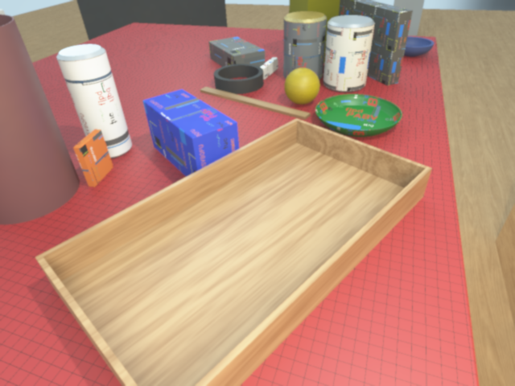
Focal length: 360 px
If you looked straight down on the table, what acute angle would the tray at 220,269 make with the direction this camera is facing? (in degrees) 46 deg
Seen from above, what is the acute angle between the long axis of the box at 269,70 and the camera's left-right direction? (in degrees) 65 deg
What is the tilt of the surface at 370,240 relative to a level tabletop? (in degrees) 90 deg
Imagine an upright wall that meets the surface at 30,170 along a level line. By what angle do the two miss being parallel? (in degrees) 0 deg
